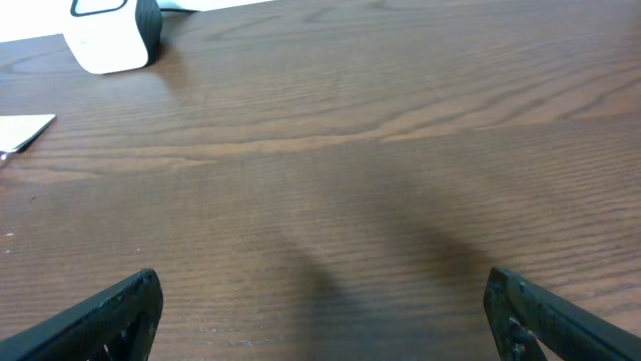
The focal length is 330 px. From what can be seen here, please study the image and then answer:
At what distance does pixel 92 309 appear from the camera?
6.9 cm

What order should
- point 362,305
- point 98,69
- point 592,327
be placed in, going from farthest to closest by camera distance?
1. point 98,69
2. point 362,305
3. point 592,327

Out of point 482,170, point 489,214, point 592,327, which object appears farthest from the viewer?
point 482,170

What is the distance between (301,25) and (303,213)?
311 mm

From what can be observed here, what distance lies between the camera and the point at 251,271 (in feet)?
0.684

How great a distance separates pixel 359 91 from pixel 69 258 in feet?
0.910

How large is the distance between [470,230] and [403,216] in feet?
0.140

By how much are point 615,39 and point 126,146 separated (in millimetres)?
496

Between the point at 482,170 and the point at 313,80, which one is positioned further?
the point at 313,80

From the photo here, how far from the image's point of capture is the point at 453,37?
0.368 metres

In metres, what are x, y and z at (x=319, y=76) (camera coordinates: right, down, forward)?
(0.003, -0.109, 0.348)

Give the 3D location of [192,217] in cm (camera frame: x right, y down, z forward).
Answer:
(-9.4, 2.9, 24.4)

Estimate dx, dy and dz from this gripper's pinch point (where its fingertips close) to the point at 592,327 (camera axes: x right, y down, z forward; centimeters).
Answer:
(5.3, -0.6, -3.3)

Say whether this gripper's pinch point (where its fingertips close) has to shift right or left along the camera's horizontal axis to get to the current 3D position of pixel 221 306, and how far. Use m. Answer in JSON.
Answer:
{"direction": "left", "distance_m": 0.058}

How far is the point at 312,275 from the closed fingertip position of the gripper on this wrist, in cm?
11.0

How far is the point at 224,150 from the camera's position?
289mm

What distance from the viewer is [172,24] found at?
0.500 m

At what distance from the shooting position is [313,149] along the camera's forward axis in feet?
0.900

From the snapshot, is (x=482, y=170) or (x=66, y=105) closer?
(x=482, y=170)

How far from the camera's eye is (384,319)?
17.9cm

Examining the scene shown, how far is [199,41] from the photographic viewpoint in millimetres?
447

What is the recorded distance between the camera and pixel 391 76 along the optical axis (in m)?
0.332

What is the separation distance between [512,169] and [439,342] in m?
0.137

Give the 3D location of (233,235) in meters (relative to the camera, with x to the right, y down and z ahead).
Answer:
(-0.059, 0.039, 0.228)

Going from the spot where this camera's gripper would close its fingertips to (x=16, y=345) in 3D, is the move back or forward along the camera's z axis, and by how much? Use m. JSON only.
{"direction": "back", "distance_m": 0.038}

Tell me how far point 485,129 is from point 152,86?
14.09 inches
